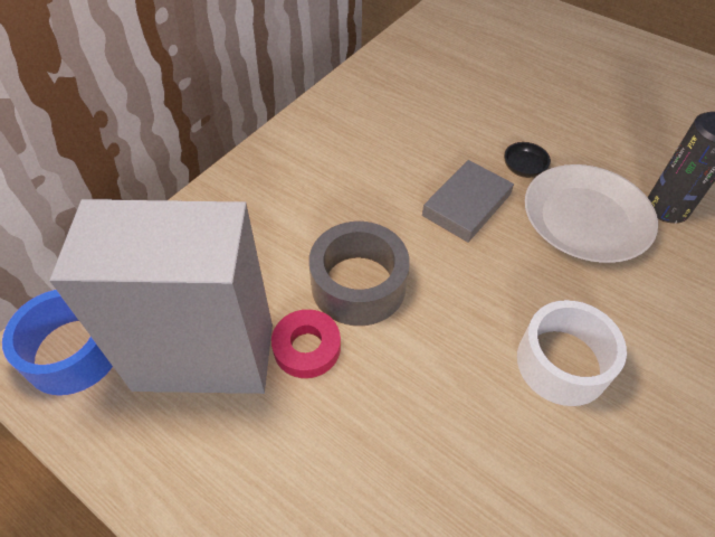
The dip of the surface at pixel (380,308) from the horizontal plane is 90 deg.
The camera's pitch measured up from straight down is 36 deg.
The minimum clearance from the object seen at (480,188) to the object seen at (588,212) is 17mm.
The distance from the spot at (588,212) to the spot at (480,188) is 137mm.
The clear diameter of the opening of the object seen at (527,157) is 54mm.
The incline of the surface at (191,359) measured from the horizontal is 90 deg.
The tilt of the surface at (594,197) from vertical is 89 deg.
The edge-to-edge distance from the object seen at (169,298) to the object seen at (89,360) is 23mm.
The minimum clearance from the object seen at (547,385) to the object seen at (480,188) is 130mm.
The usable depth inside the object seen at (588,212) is 16mm.
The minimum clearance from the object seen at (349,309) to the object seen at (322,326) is 7mm.
